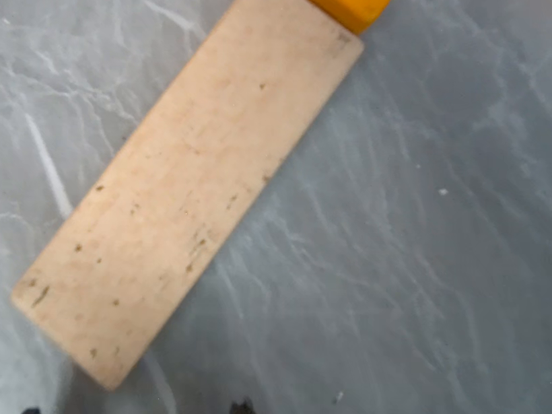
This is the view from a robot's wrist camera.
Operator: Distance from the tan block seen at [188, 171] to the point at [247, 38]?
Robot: 3.2 cm
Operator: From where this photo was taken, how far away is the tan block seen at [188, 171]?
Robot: 9.8 cm
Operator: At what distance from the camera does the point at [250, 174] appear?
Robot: 10.2 cm
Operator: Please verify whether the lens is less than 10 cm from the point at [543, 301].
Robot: nope
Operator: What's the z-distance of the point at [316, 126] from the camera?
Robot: 12.2 cm
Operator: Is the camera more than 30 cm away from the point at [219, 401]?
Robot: nope
